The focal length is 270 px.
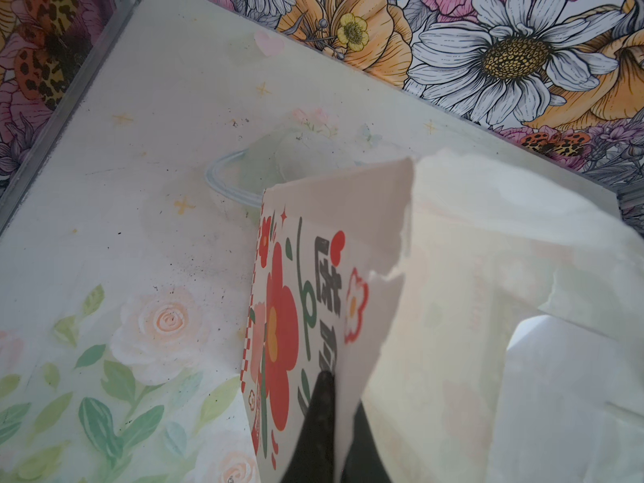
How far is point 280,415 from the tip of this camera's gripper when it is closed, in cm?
5.8

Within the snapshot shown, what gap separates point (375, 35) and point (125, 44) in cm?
39.3

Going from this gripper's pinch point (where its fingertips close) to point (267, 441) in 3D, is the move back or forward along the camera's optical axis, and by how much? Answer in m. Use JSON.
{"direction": "forward", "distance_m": 0.062}

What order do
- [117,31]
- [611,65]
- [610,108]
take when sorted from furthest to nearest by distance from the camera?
[610,108], [611,65], [117,31]

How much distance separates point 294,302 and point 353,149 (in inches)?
15.01

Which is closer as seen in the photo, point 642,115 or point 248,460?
point 248,460

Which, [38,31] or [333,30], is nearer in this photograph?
[38,31]

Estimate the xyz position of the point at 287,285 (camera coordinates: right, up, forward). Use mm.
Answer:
(-18, -22, 145)

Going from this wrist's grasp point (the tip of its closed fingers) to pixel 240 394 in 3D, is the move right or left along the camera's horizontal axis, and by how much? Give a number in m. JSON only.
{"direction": "left", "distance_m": 0.099}

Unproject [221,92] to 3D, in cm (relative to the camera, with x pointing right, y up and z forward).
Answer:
(-15.3, 21.4, 41.8)

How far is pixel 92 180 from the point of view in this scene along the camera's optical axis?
341 millimetres

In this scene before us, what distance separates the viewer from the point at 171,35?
41.8 centimetres

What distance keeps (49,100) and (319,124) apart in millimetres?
367

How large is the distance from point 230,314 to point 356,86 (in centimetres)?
42.6

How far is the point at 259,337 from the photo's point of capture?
7.68 inches

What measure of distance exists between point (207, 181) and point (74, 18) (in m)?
0.272

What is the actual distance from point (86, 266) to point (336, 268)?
0.349 metres

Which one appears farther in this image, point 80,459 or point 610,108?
point 610,108

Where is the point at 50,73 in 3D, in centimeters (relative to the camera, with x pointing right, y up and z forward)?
(-35.2, 20.6, 36.6)

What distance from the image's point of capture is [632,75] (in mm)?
440

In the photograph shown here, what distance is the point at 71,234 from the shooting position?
1.059 ft

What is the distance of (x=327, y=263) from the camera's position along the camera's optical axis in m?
0.104

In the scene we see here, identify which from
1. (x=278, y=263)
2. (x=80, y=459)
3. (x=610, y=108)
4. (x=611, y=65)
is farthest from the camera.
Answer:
(x=610, y=108)

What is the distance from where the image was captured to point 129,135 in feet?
1.200

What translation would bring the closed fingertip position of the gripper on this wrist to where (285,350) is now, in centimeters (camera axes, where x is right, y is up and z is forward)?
(-2.2, -0.3, 4.2)

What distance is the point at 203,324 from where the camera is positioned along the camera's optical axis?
0.337 metres

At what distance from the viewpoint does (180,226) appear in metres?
0.356
